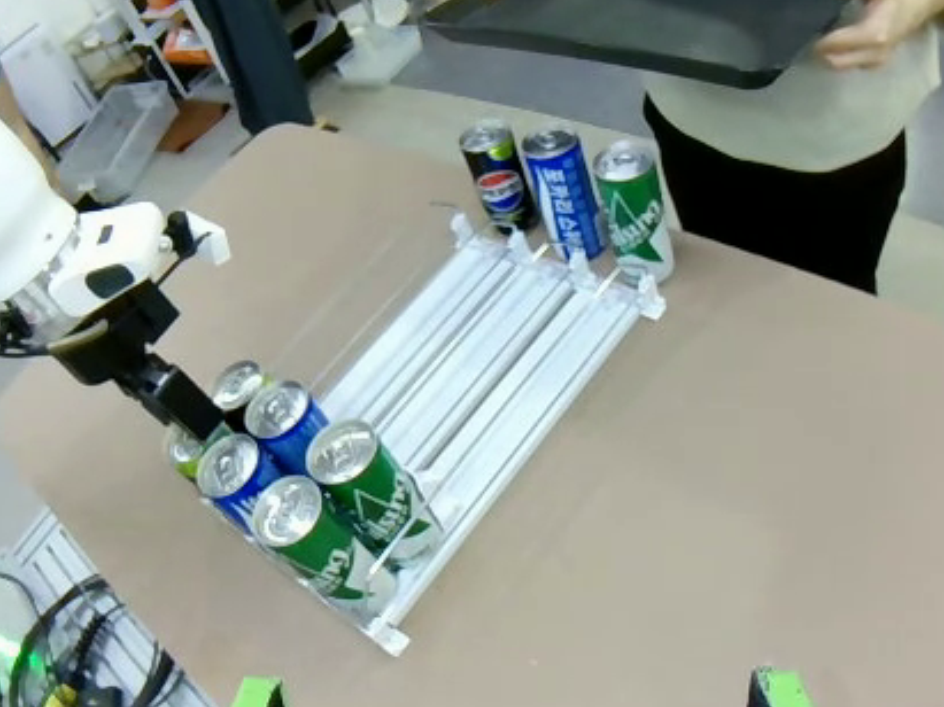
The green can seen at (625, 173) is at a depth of 65.4 cm.
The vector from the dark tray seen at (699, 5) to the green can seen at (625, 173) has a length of 17.8 cm.
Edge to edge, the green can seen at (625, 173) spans 5.3 cm.
